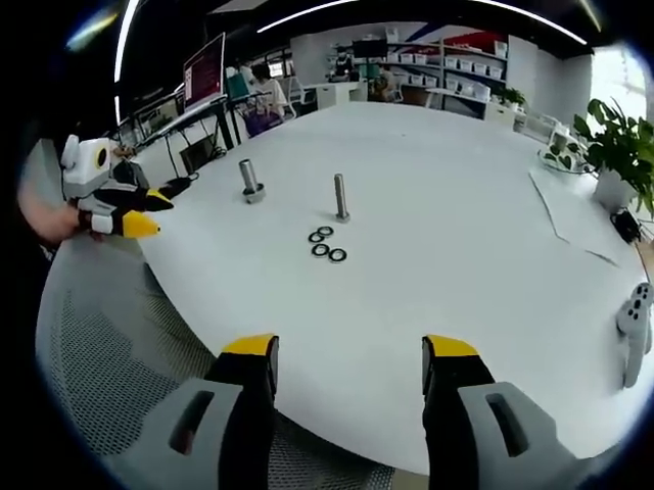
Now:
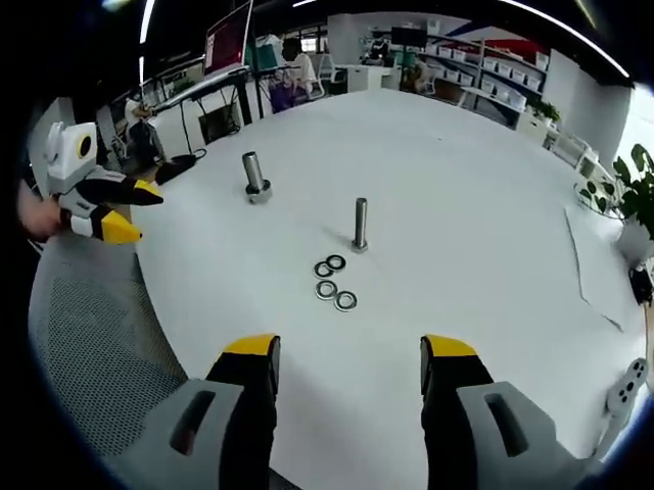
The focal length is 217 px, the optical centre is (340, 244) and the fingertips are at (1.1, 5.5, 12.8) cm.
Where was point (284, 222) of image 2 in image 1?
[279, 211]
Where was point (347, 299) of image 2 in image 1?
[339, 254]
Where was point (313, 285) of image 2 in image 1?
[308, 249]
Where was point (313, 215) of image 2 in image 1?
[302, 203]
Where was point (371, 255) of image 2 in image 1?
[355, 224]
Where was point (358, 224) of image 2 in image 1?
[338, 197]
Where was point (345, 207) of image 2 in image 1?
[327, 191]
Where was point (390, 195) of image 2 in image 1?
[369, 186]
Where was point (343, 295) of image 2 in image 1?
[334, 252]
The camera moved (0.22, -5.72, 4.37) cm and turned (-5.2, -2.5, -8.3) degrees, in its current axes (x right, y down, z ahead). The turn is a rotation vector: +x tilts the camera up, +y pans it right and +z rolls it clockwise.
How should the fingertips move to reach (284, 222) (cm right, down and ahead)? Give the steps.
In image 1: (279, 211)
Lens distortion: small
Corrected for the turn = (279, 211) rotated by (5.2, 2.5, 8.3) degrees = (295, 183)
Shift in y = 183 - 222 = -39 px
Pixels from centre = 183 - 244 = -61 px
Depth = (focal length · move down - pixels from centre · move ahead) / shift = (217 · (-5.72) - (-61) · 4.37) / (-39) = (-1241.24 - (-266.57)) / (-39) = -974.67 / (-39) = 25.0 cm
Right of the camera ≈ -6.6 cm
Down from the camera ≈ -2.6 cm
Offset = (right, down, depth) - fingertips = (-6.6, -2.6, 25.0) - (1.1, 5.5, 12.8) = (-7.7, -8.1, 12.2) cm
If I closed now, would that point be between the fingertips? no
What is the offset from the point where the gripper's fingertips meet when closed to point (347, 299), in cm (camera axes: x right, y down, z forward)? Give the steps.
In image 1: (339, 254)
Lens distortion: small
Corrected for the turn = (339, 254) rotated by (5.2, 2.5, 8.3) degrees = (348, 235)
Shift in y = 235 - 299 = -64 px
Pixels from centre = 235 - 244 = -9 px
Depth = (focal length · move down - pixels from centre · move ahead) / shift = (217 · (-5.72) - (-9) · 4.37) / (-64) = (-1241.24 - (-39.33)) / (-64) = -1201.91 / (-64) = 18.8 cm
Right of the camera ≈ 0.7 cm
Down from the camera ≈ 4.9 cm
Offset = (right, down, depth) - fingertips = (0.7, 4.9, 18.8) - (1.1, 5.5, 12.8) = (-0.4, -0.6, 6.0) cm
If I closed now, would that point be between the fingertips? no
